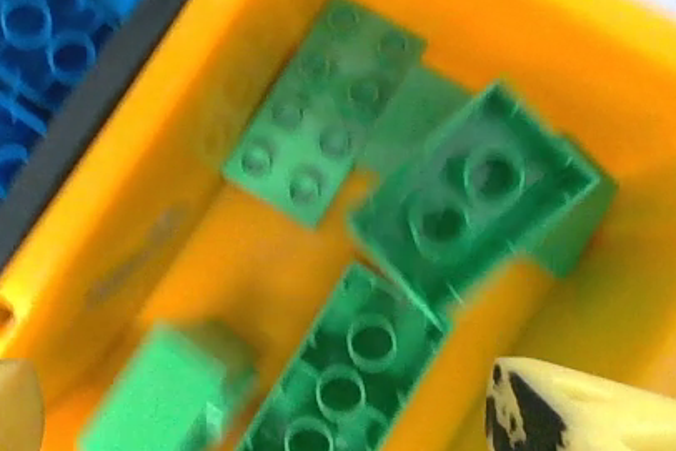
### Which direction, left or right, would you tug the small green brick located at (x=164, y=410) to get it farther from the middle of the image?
Left

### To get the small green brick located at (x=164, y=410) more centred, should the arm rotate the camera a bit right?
No

